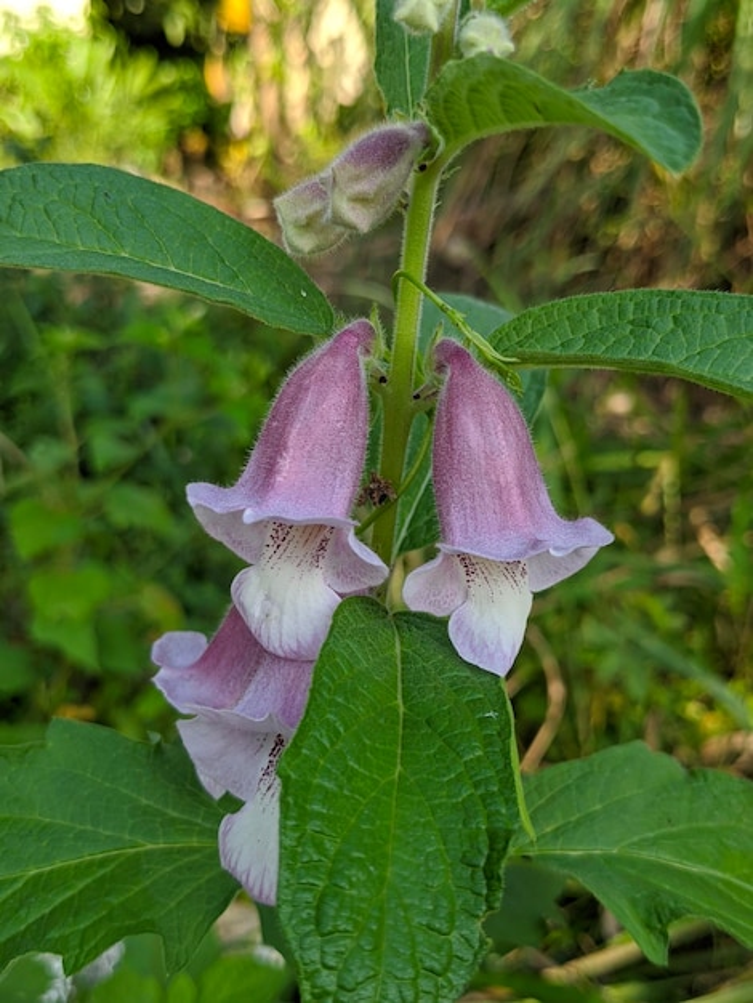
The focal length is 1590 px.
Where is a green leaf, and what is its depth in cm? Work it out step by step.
Pixel: (394, 811)
Edge pixels: (382, 1000), (407, 616)
Size in the image = sqrt((407 - 382)^2 + (1000 - 616)^2) = 385 px
True size: about 3.5 cm
Distance from the camera = focal length * true size / size in the image = 1590 * 3.5 / 385 = 14.5 cm
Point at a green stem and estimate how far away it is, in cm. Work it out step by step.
Pixel: (404, 346)
Edge pixels: (382, 558), (430, 164)
Size in the image = sqrt((430 - 382)^2 + (558 - 164)^2) = 397 px
True size: about 4.3 cm
Distance from the camera = focal length * true size / size in the image = 1590 * 4.3 / 397 = 17.2 cm
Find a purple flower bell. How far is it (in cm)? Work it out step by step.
Pixel: (300, 503)
Edge pixels: (274, 654), (342, 330)
Size in the image = sqrt((342 - 274)^2 + (654 - 330)^2) = 331 px
True size: about 3.4 cm
Distance from the camera = focal length * true size / size in the image = 1590 * 3.4 / 331 = 16.3 cm
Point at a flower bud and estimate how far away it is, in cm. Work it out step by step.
Pixel: (374, 175)
Edge pixels: (337, 225), (414, 122)
Size in the image = sqrt((414 - 337)^2 + (225 - 122)^2) = 129 px
True size: about 1.3 cm
Distance from the camera = focal length * true size / size in the image = 1590 * 1.3 / 129 = 16.0 cm
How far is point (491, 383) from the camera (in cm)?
16.7
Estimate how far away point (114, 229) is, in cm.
16.6
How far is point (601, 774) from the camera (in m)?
0.210
